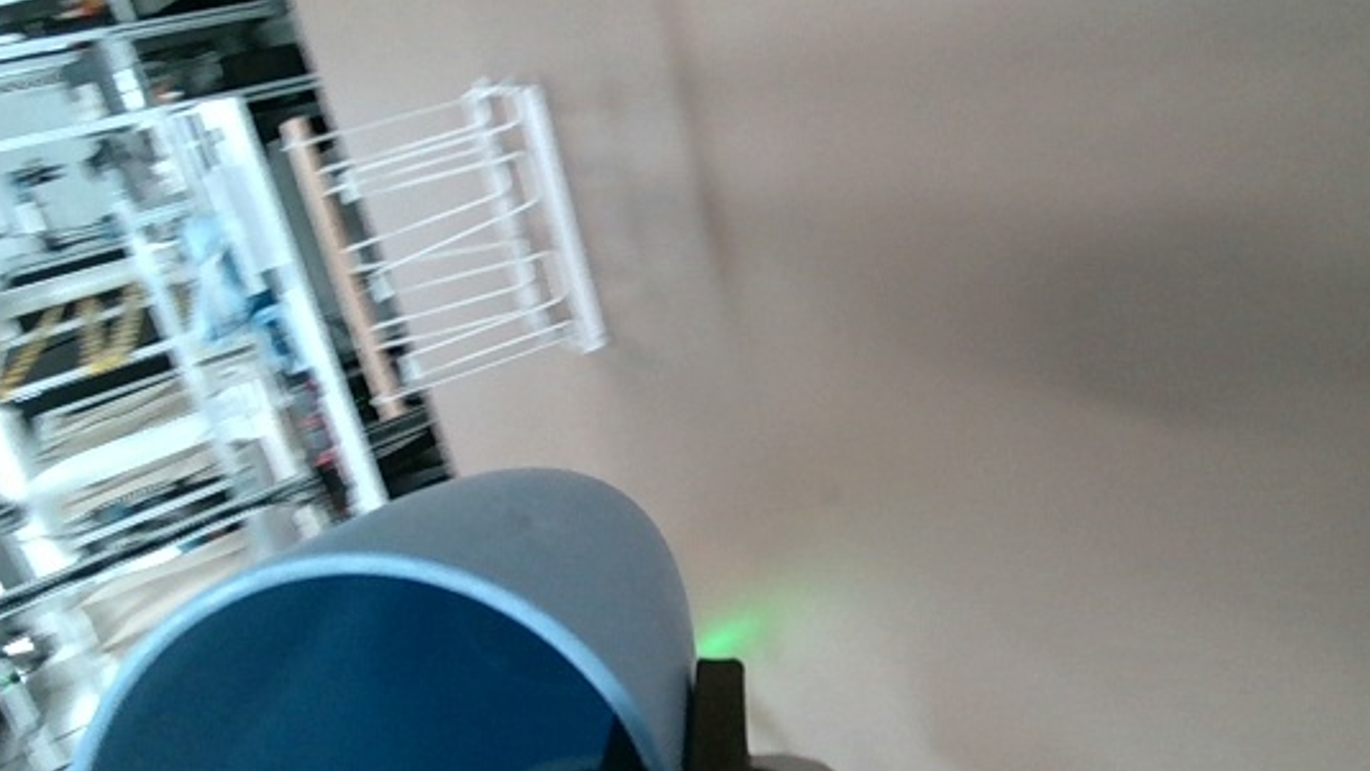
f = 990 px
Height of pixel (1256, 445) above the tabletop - 0 cm
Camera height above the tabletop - 31 cm
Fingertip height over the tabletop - 26 cm
